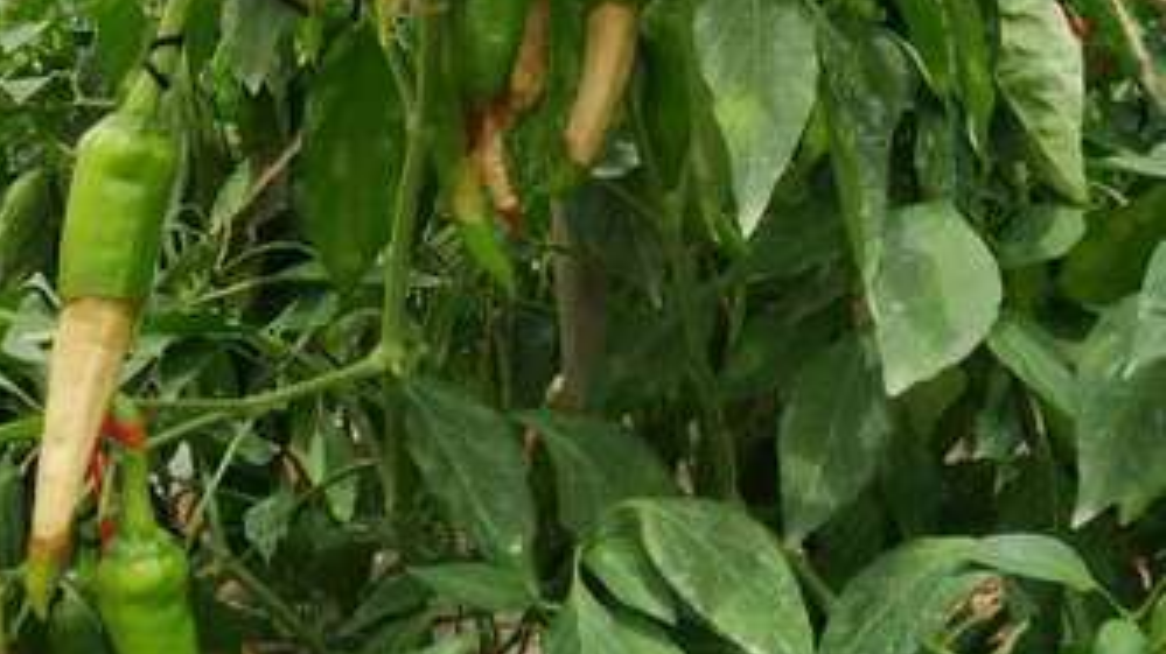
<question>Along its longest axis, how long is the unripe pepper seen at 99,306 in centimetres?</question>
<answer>approximately 16.2 centimeters</answer>
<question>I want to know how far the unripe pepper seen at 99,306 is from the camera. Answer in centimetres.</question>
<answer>approximately 102.1 centimeters</answer>
